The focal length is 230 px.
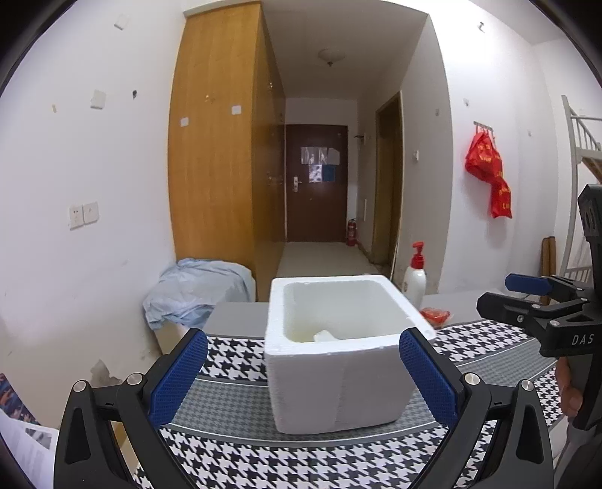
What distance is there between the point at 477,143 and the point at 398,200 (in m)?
1.20

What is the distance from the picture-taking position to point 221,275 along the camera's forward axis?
4.297 feet

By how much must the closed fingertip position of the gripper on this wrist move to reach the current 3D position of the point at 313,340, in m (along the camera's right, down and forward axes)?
(0.019, 0.097, 0.242)

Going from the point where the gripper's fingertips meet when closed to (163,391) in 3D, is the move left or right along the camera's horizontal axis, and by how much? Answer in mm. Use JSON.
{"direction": "left", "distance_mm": 51}

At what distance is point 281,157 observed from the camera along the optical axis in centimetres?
304.9

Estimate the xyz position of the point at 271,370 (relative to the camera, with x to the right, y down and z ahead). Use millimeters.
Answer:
(-29, 103, 202)

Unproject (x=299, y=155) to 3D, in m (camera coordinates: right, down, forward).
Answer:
(-0.050, -1.763, 3.561)

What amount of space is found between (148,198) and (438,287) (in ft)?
6.45

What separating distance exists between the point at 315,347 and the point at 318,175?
12.453ft

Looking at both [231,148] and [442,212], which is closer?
[231,148]

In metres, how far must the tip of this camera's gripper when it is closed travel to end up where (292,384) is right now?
0.12

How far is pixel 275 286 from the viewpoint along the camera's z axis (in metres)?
0.33

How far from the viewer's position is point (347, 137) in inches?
135.71

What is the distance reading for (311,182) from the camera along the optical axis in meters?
3.71

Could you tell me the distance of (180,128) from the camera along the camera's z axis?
3.863ft

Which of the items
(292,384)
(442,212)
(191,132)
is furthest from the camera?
(442,212)

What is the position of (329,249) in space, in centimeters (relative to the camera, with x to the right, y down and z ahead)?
(41.4, -19.3, 363.2)

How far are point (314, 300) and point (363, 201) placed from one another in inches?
129.92

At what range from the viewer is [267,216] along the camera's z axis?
6.502 ft

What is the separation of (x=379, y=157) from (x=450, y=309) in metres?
2.51

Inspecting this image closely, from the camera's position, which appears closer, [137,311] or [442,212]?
[137,311]

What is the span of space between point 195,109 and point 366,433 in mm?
1697

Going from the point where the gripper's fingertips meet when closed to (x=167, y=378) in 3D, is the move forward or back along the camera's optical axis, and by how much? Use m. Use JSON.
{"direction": "back", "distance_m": 0.062}

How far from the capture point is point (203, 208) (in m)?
1.37

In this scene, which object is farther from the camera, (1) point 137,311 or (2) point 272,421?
(1) point 137,311

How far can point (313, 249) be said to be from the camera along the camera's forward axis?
3585 millimetres

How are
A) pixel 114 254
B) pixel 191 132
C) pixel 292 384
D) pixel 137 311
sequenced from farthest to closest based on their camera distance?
pixel 191 132 > pixel 137 311 > pixel 114 254 > pixel 292 384
